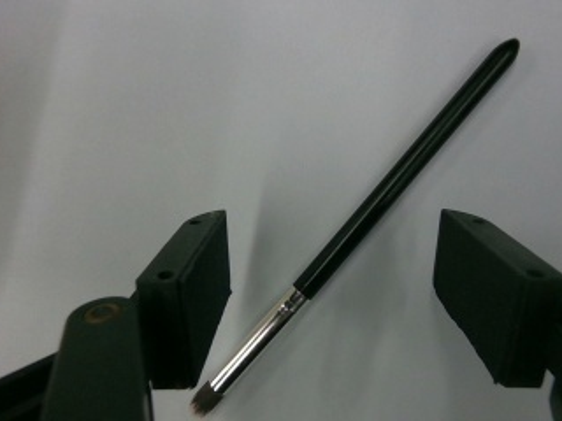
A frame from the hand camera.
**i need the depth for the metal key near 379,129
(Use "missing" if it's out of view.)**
missing

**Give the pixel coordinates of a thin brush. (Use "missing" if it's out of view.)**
397,176

